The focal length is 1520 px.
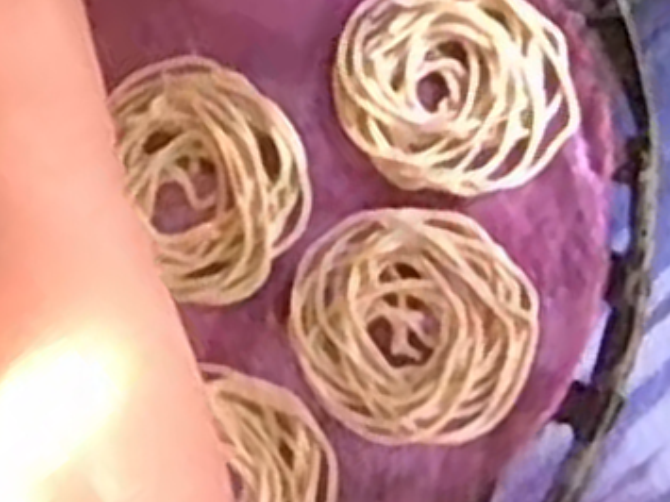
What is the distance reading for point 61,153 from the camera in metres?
0.377

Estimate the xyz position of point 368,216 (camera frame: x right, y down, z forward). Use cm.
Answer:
(1.0, -1.1, 46.9)

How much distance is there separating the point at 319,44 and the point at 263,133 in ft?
0.115

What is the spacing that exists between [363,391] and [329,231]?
5.1 centimetres

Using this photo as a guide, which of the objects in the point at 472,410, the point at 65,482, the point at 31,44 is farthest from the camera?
the point at 472,410

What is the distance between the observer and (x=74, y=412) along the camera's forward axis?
0.346 metres

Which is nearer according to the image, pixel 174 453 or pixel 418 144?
pixel 174 453

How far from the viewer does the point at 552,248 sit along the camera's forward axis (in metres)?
0.468

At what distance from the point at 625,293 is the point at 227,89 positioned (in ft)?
0.458

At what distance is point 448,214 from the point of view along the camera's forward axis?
468 millimetres

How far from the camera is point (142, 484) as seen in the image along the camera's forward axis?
1.138ft

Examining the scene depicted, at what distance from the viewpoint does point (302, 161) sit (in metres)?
0.477

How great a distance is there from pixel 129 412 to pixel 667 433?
21.5 centimetres

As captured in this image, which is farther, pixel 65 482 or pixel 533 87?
pixel 533 87

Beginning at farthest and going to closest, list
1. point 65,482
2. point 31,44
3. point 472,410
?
point 472,410, point 31,44, point 65,482

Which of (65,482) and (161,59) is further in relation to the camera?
(161,59)

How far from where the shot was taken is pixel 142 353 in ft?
1.192

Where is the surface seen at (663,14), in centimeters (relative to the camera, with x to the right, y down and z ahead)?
(12.2, -8.8, 56.5)

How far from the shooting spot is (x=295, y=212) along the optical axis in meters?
0.473

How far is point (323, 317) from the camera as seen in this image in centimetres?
46.2

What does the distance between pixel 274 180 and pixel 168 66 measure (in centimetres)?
5.0

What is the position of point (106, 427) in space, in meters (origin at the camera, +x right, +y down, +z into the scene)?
(-0.052, 0.040, 0.347)
